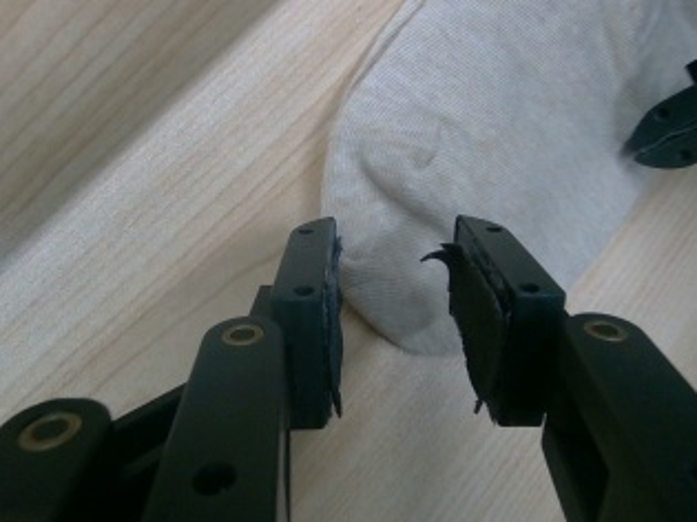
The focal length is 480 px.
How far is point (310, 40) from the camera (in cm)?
11.9
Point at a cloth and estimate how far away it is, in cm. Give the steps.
Location: (505, 89)
Endpoints: (377, 41), (630, 207)
Apparent span = √((630 - 377)² + (207 - 41)²) = 303 px
Physical span ≈ 8.8 cm
Distance from the camera = focal length × physical span / apparent span = 480 × 8.8 / 303 = 13.9 cm
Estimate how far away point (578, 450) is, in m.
0.075
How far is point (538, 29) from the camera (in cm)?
13.1
